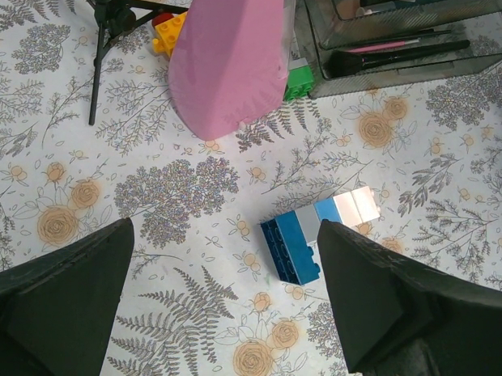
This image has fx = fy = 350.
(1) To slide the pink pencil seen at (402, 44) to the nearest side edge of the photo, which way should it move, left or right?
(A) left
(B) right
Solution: B
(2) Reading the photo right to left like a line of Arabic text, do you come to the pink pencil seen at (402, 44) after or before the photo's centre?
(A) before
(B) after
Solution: A
